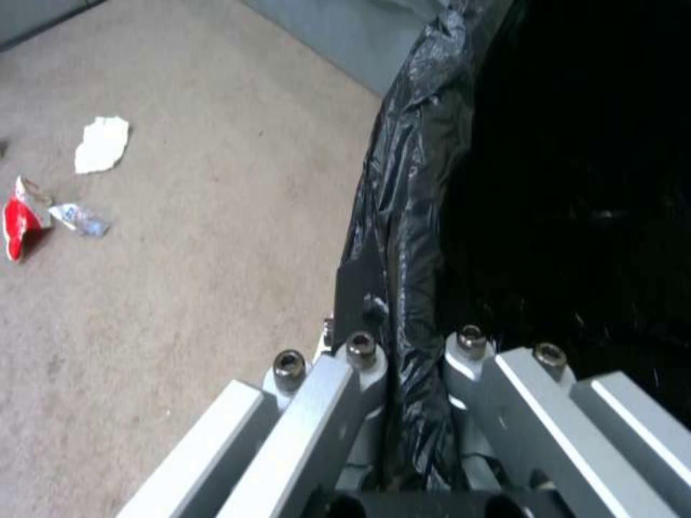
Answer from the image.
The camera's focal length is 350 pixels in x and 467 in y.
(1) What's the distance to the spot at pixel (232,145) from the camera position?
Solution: 29.8 inches
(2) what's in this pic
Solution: A metal gripper is closed around the rim of a black plastic bag, with a few bits of trash on a beige floor to the left.
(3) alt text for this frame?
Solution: A gripper pinches the edge of a black plastic bag above a floor with scattered litter.
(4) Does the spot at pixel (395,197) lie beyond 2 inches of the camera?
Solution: yes
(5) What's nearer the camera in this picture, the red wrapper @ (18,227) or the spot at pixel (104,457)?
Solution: the spot at pixel (104,457)
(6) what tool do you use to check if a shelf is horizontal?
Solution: A spirit level
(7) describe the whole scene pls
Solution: Silver gripper fingers at the bottom straddle the edge of a shiny black plastic bag, whose dark interior fills the right side. On the left is a beige, slightly speckled floor with a red and white wrapper, a small bluish crumpled piece and a torn white scrap. A grey surface runs along the top.
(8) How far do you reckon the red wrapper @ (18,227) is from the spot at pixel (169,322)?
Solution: 14.8 inches
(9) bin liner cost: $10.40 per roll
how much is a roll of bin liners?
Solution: A roll of bin liners costs $10.40.
